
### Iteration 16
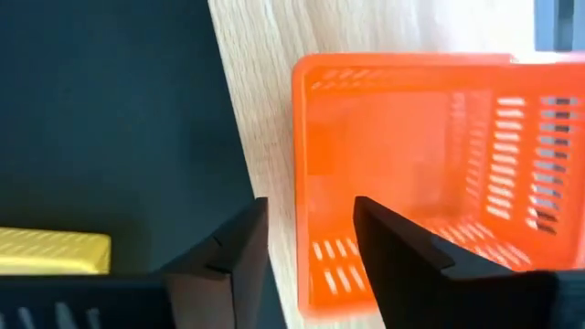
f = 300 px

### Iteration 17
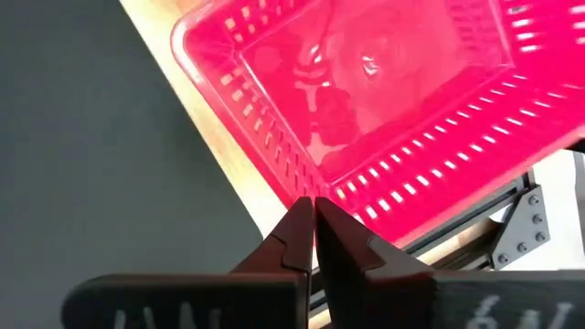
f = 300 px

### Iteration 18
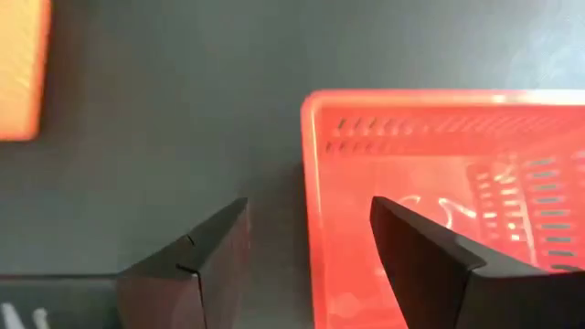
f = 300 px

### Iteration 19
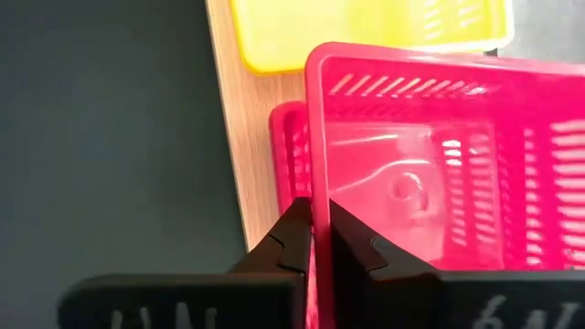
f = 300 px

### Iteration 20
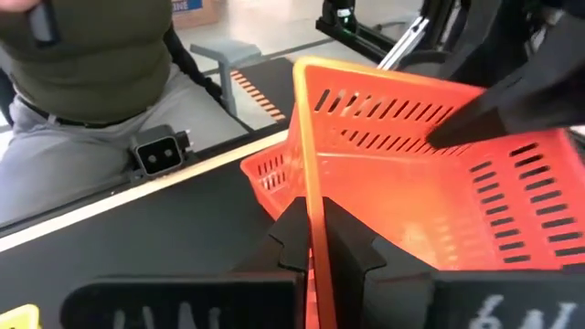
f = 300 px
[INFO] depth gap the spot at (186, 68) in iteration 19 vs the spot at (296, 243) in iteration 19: 148mm.
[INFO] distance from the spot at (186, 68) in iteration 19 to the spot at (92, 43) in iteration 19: 61mm.
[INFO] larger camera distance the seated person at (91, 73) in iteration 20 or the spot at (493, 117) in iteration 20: The seated person at (91, 73) in iteration 20.
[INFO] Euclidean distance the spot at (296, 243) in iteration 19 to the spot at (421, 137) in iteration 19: 148mm.
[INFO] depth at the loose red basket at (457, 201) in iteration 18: 170mm.
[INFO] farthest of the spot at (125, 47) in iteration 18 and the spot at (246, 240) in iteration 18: The spot at (125, 47) in iteration 18.
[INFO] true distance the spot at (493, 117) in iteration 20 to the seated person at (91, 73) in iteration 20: 616mm.
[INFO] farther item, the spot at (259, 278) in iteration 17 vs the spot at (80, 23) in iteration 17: The spot at (80, 23) in iteration 17.
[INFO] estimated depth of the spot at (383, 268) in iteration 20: 61mm.
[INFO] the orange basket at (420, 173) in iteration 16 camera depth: 206mm.
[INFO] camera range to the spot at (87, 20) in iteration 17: 171mm.
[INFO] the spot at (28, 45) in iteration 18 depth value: 153mm.
